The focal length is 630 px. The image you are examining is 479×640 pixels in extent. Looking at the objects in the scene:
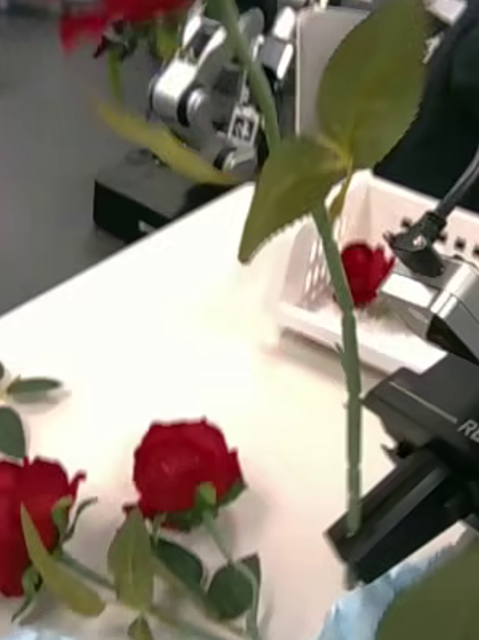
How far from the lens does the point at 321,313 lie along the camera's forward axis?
0.73 m

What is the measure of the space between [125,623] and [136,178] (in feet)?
7.24

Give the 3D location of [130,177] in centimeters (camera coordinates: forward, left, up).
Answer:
(245.2, 41.2, 54.1)

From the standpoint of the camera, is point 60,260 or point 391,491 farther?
point 60,260

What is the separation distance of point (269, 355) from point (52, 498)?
0.32 metres

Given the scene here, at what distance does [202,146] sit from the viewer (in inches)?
88.84

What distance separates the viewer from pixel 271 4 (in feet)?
6.72

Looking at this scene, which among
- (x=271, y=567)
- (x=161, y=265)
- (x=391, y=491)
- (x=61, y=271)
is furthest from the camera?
(x=61, y=271)

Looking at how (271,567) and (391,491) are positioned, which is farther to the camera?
(271,567)

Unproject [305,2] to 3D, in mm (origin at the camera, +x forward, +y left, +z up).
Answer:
(1996, -207, 989)

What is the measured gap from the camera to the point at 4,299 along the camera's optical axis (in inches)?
79.10

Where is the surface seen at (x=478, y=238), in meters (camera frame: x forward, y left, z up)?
(0.793, -0.305, 0.104)

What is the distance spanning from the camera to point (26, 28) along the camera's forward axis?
462.9 centimetres

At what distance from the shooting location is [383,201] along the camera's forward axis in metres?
0.80

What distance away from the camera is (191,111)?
2075 mm

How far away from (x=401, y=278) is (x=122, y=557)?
243 mm

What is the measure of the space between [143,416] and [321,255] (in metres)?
0.30

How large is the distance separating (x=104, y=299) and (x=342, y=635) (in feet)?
1.57

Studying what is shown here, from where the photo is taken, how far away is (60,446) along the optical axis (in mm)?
504

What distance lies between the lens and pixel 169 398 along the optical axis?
572mm

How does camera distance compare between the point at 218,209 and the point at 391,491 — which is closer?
the point at 391,491

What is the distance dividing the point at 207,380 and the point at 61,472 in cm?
22.6

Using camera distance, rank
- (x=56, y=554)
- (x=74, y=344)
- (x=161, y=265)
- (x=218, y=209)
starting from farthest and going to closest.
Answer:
1. (x=218, y=209)
2. (x=161, y=265)
3. (x=74, y=344)
4. (x=56, y=554)
